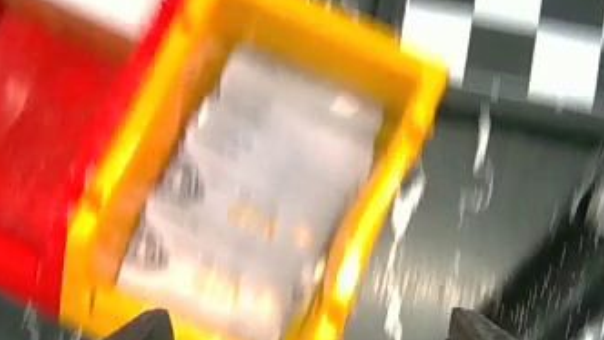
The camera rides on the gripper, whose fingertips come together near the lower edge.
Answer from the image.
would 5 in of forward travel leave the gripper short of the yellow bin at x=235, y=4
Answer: Yes.
